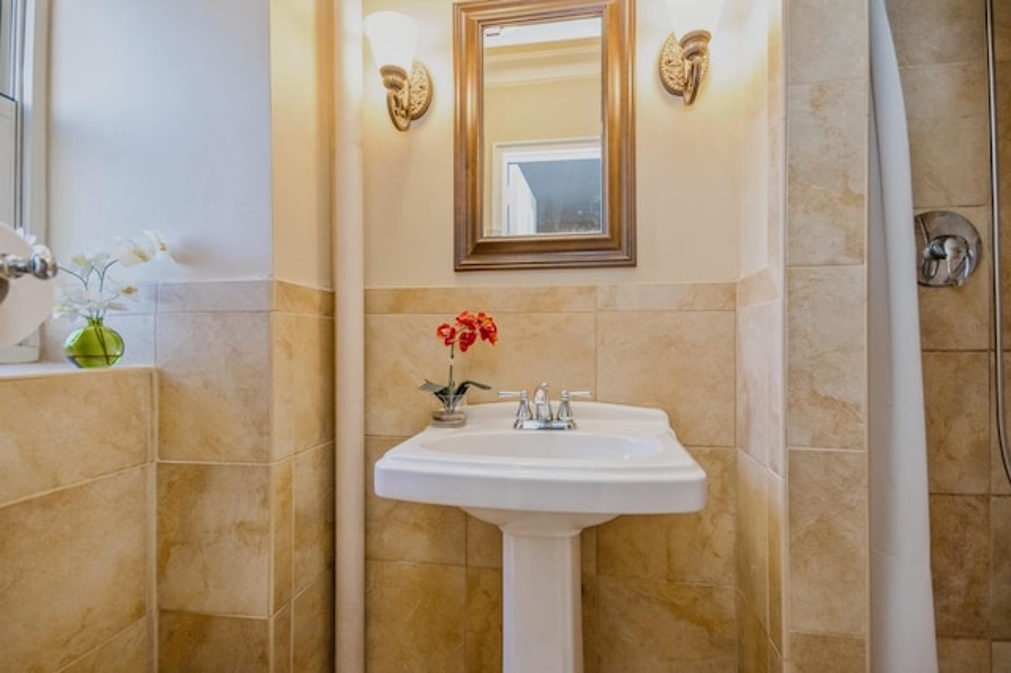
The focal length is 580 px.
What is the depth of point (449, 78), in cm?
135.5
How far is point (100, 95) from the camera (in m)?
1.189
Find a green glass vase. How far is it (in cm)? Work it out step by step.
Pixel: (93, 345)
Edge pixels: (63, 348), (122, 343)
Span in the image = sqrt((122 - 63)^2 + (348 - 343)^2) = 59 px
Real span ≈ 11.0 cm
Depth = focal length * real span / span in the image = 580 * 11.0 / 59 = 108.1 cm
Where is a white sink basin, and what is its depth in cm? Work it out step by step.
Pixel: (550, 465)
Edge pixels: (376, 465), (702, 471)
Span in the image = sqrt((702 - 376)^2 + (471 - 465)^2) = 326 px
Real span ≈ 53.1 cm
Depth = focal length * real span / span in the image = 580 * 53.1 / 326 = 94.5 cm
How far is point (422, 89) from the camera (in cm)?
134.9
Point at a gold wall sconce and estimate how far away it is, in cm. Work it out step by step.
Pixel: (398, 65)
Edge pixels: (384, 11), (409, 127)
Span in the image = sqrt((409 - 384)^2 + (127 - 11)^2) = 119 px
Real span ≈ 26.5 cm
Depth = focal length * real span / span in the image = 580 * 26.5 / 119 = 129.2 cm
